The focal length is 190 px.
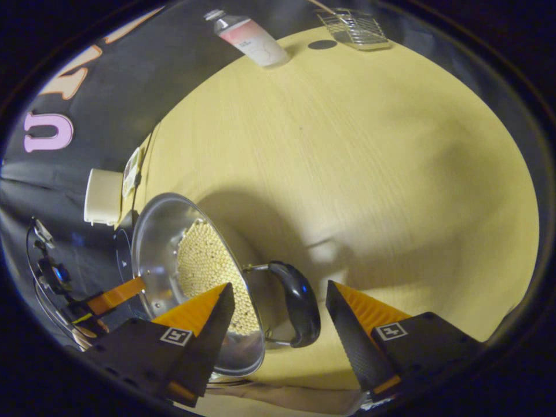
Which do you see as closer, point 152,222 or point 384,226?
point 384,226

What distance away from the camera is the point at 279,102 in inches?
8.95

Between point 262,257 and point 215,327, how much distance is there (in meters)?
0.13

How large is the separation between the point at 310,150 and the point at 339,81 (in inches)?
5.17

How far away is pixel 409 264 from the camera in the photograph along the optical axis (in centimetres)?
13.3

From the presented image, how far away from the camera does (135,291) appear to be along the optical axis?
220 millimetres

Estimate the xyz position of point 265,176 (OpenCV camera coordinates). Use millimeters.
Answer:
(-15, -44, 221)

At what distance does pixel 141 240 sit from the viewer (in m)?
0.24

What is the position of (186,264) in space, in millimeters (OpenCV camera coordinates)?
(-149, 103, 264)

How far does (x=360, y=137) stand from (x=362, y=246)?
126 mm

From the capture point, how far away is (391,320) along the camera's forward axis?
70mm

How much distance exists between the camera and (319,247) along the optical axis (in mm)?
179

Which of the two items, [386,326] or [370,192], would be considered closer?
[386,326]

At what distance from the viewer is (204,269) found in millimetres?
243

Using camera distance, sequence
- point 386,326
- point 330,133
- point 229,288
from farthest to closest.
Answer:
point 330,133
point 229,288
point 386,326

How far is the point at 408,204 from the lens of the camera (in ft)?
0.46

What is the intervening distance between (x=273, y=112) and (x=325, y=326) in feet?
1.03

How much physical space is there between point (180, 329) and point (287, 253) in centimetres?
14.5

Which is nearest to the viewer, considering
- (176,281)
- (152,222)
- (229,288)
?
(229,288)

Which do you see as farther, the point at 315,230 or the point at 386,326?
the point at 315,230

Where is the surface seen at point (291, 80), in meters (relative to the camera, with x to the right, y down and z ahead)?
(0.022, -0.225, 0.223)

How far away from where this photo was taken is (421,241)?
0.429ft

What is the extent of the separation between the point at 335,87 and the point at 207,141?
0.23 metres
